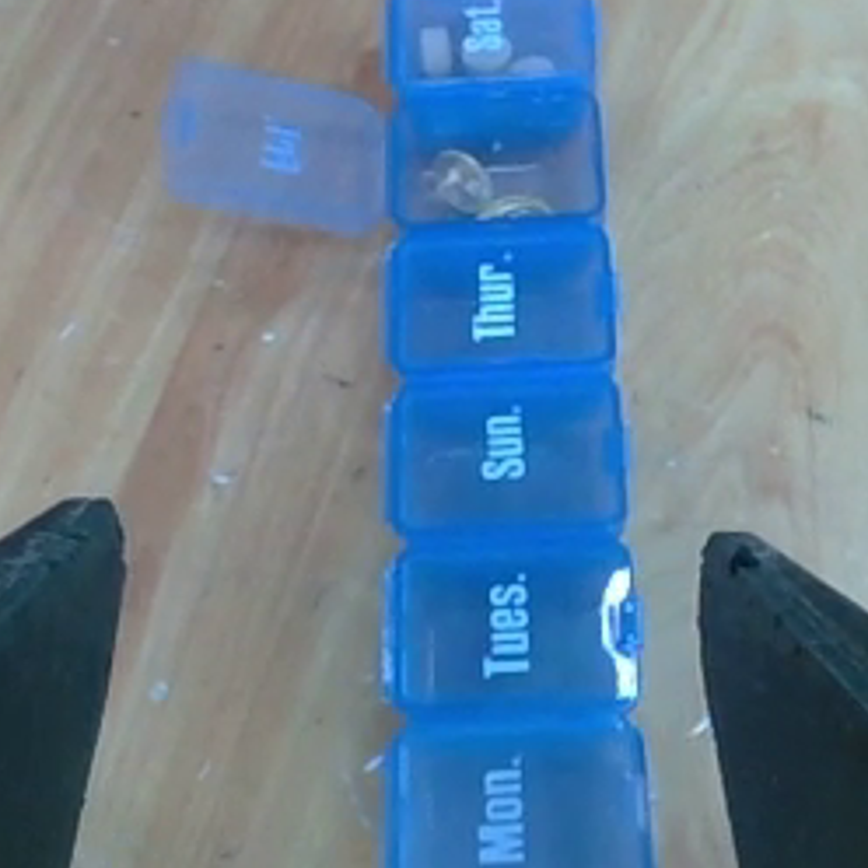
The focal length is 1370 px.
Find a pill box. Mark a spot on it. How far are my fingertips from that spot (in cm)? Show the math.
Where the fingertips would meet: at (406, 547), depth ~ 14.9 cm
Pill box: at (512, 820), depth ~ 19.6 cm
Ahead = object depth - fingertip depth = 19.6 - 14.9 = 4.7 cm
Right of the fingertips ~ 1.5 cm
Down from the fingertips ~ 4.5 cm
Total distance = sqrt(ahead**2 + right**2 + down**2) = sqrt(4.7**2 + 1.5**2 + 4.5**2) = 6.7 cm
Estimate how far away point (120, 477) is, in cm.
25.5
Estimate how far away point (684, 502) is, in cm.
24.0
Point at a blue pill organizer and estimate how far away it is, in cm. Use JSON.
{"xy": [512, 610], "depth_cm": 21.2}
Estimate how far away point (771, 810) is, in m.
0.116
